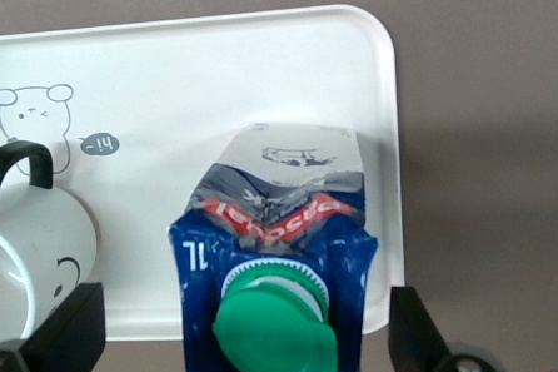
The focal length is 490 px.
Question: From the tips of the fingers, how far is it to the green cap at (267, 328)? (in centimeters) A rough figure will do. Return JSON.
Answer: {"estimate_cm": 4}

